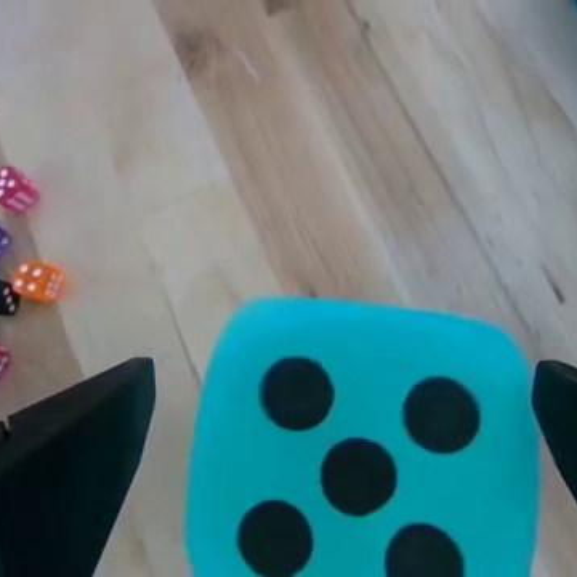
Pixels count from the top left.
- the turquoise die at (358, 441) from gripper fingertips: 1.7 centimetres
